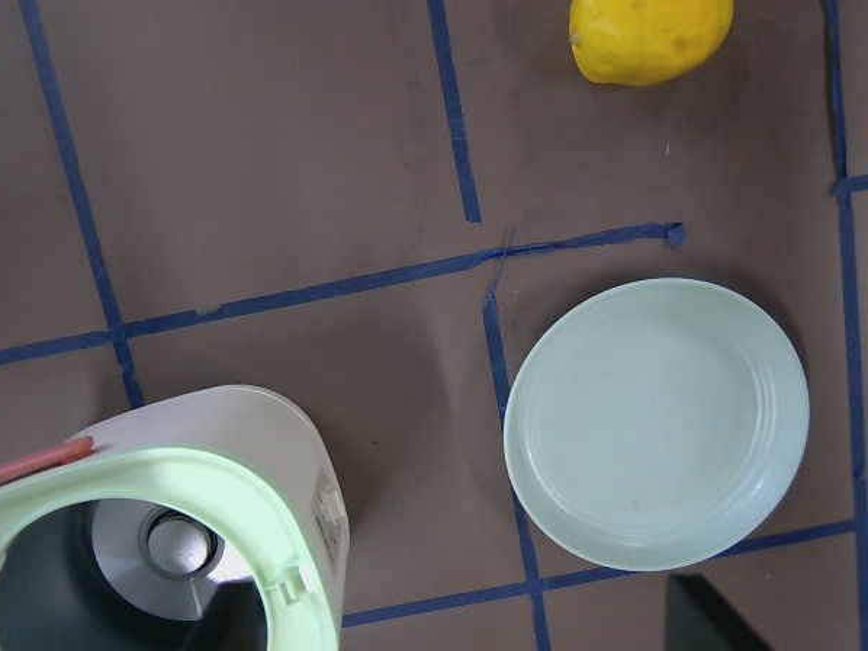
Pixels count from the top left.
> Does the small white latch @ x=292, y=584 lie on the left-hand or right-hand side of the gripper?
left
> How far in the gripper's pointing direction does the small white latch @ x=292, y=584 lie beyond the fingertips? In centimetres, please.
13.4
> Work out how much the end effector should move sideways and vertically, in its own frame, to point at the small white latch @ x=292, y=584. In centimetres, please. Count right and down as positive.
[-6.3, 5.9]
